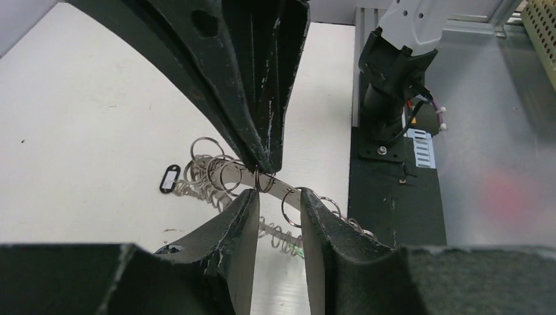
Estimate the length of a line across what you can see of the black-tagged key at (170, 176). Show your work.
Physical span ≈ 4.5 cm
Endpoints: (164, 193), (175, 165)
Apparent span = √((175 - 164)² + (193 - 165)²) = 30 px
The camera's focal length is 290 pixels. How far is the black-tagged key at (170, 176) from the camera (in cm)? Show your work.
Depth = focal length × physical span / apparent span = 290 × 4.5 / 30 = 43.5 cm
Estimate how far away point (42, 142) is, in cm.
44.9
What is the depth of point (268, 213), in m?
0.378
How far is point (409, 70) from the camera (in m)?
0.348
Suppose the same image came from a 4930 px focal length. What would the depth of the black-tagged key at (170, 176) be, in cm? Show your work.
Depth = focal length × physical span / apparent span = 4930 × 4.5 / 30 = 739.5 cm
